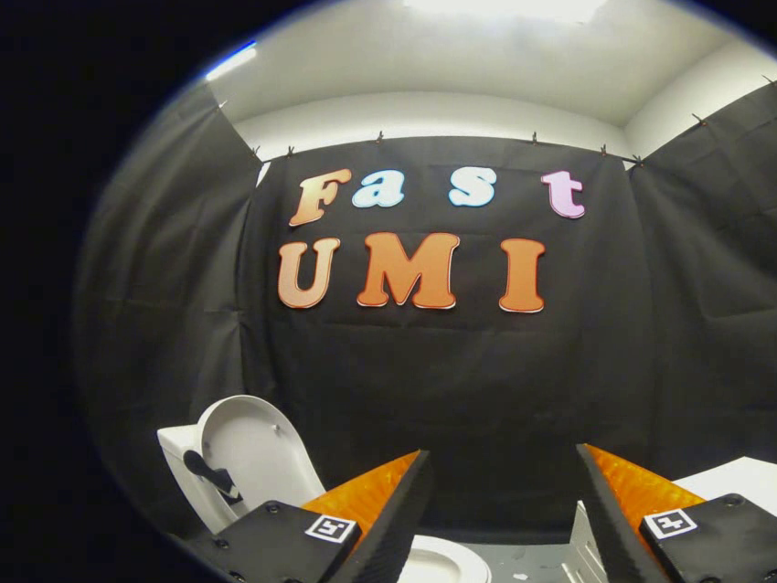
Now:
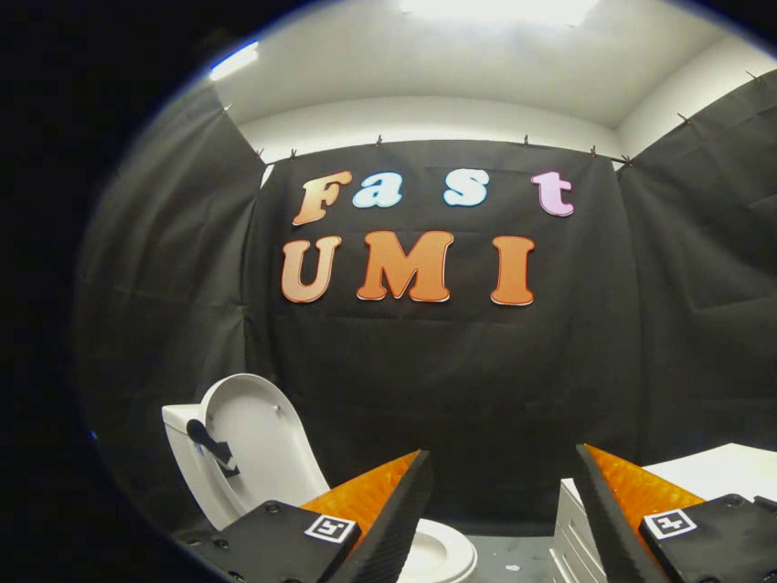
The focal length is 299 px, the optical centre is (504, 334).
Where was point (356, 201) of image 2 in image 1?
[355, 200]
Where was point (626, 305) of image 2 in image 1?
[639, 312]
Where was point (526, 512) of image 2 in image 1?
[534, 522]
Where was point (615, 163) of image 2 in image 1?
[626, 162]
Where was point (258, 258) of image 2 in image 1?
[253, 261]
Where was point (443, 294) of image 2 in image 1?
[449, 301]
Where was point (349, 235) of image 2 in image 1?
[349, 236]
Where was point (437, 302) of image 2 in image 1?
[442, 308]
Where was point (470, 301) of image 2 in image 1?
[477, 307]
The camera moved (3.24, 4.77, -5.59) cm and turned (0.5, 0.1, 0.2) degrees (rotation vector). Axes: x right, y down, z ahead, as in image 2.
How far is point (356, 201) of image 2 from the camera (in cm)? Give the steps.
In image 1: (355, 200)
Lens distortion: too large to triangulate
Estimated depth ≈ 117.1 cm
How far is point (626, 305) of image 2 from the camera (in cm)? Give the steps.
In image 1: (639, 312)
Lens distortion: too large to triangulate
Estimated depth ≈ 124.3 cm
